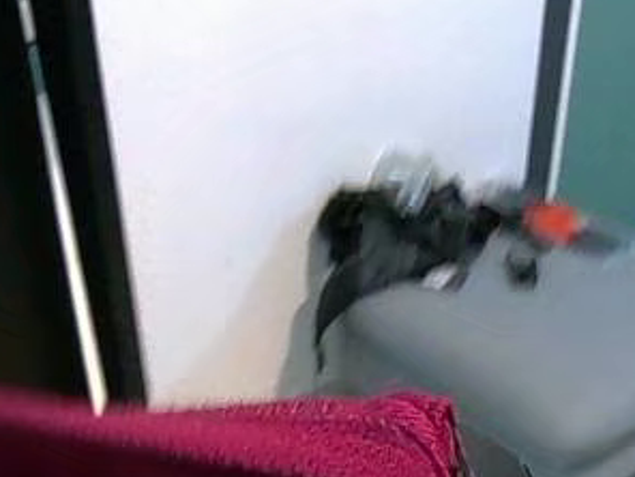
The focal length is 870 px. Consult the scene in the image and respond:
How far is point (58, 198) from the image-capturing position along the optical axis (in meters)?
1.280

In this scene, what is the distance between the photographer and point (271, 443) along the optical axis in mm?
85

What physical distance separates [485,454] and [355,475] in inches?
0.67

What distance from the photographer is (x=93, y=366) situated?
1427 millimetres

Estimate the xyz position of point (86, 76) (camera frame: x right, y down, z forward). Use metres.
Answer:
(-0.277, -0.192, 1.094)

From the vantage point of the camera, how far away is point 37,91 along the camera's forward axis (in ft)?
3.992

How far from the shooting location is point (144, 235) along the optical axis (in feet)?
4.050

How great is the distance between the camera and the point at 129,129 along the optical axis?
116.7 centimetres

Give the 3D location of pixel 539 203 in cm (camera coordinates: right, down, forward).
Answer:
(36.7, -5.7, 143.9)

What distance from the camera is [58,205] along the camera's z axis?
1287 mm

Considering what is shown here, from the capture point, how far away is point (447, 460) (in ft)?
0.293

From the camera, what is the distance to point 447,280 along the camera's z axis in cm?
125.6

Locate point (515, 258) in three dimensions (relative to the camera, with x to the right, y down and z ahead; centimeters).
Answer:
(29.6, 3.1, 129.3)
